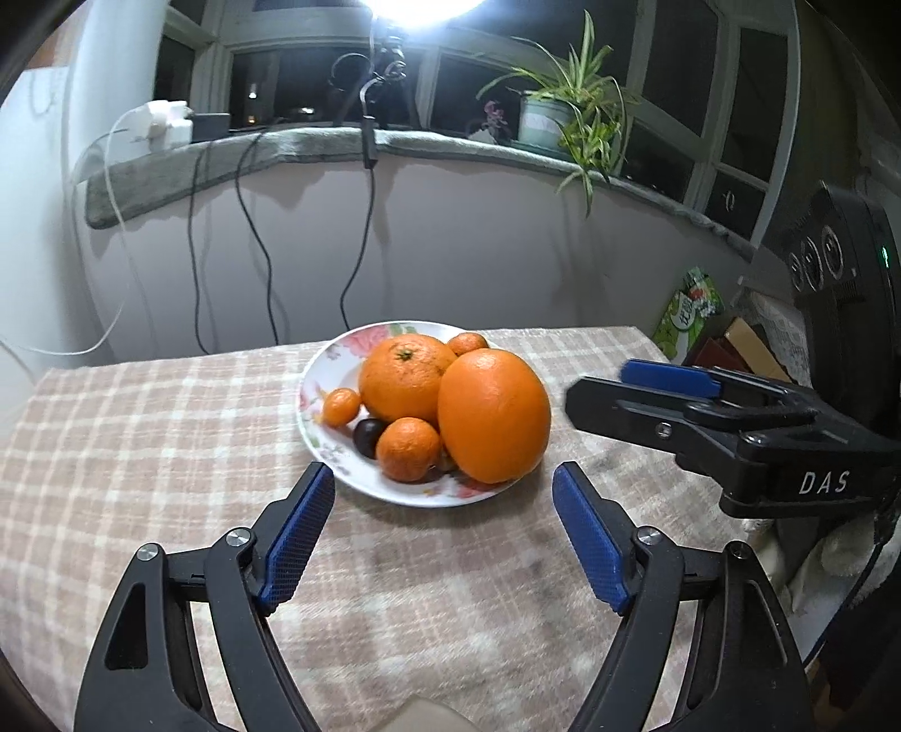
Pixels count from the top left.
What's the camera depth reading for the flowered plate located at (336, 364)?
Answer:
~10.2 in
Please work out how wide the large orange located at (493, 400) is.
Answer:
~2.4 in
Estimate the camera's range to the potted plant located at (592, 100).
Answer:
~14.5 in
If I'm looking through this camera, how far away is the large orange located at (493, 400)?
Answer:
~6.8 in
